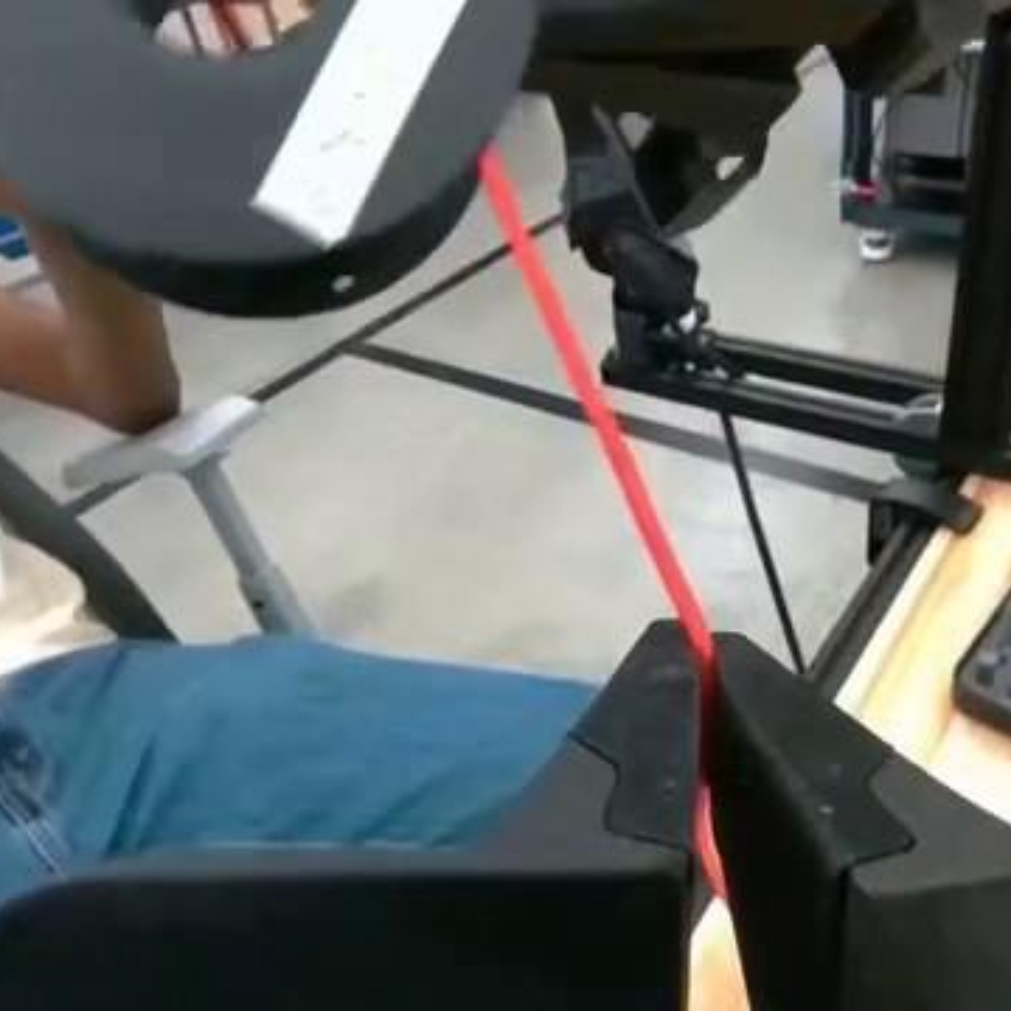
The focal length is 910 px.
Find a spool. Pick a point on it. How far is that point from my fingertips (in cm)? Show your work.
Where the fingertips would meet: pixel (705, 665), depth ≈ 10.9 cm
Spool: pixel (127, 127), depth ≈ 9.0 cm
Forward = object depth − fingertip depth = 9.0 − 10.9 = -1.9 cm
Right of the fingertips ≈ -6.0 cm
Down from the fingertips ≈ -5.7 cm
Distance = √(forward² + right² + down²) = √((-1.9)² + (-6.0)² + (-5.7)²) = 8.5 cm
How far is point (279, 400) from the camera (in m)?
2.303
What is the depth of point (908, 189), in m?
2.364
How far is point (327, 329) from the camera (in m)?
2.568
